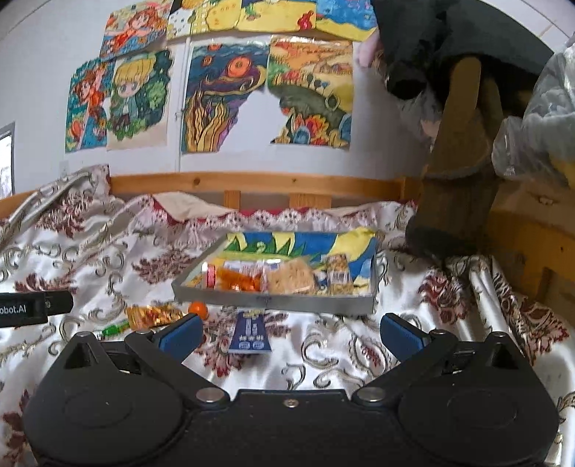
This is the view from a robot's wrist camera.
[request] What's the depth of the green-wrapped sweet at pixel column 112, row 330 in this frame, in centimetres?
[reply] The green-wrapped sweet at pixel column 112, row 330 sits about 33.4 centimetres away.
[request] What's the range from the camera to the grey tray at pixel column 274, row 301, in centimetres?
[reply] Roughly 40.9 centimetres.
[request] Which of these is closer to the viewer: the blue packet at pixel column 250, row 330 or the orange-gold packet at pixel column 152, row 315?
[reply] The nearer one is the blue packet.
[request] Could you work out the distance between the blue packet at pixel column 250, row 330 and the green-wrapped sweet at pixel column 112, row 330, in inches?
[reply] Straight line: 8.8 inches.
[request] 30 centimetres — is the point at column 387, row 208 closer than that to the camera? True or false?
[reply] False.
